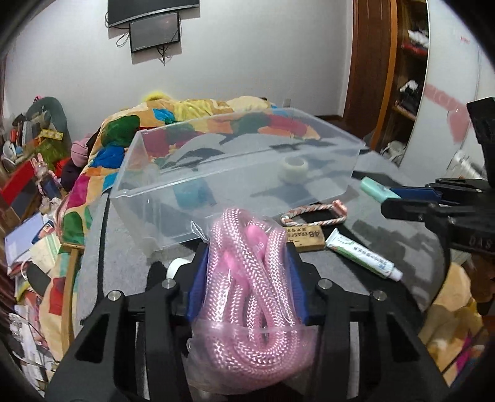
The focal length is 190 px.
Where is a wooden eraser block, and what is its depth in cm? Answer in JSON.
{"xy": [306, 237], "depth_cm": 16.7}
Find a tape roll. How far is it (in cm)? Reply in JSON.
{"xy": [295, 168], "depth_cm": 17.0}
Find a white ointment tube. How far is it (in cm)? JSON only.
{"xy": [362, 255], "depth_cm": 14.4}
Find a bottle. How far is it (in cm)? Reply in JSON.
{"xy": [376, 188], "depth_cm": 14.5}
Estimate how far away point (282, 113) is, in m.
0.293
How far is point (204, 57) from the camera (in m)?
1.255
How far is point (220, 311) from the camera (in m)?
0.080
